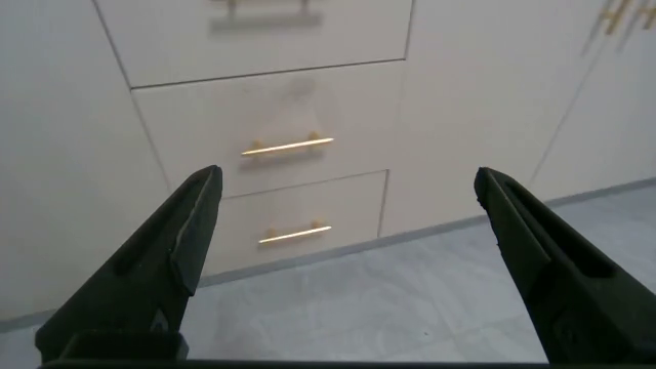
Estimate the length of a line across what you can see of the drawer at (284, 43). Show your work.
Physical size ≈ 40.5 cm
Edge pixels: (114, 43), (405, 43)
Size in the image = 405 - 114 = 291 px
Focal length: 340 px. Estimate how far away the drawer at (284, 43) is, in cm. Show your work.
Distance = focal length * physical size / size in the image = 340 * 40.5 / 291 = 47.3 cm
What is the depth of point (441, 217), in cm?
90.4
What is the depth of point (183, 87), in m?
0.471
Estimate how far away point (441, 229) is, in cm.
89.7
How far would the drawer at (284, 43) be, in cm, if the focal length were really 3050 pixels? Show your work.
Distance = focal length * physical size / size in the image = 3050 * 40.5 / 291 = 424.5 cm
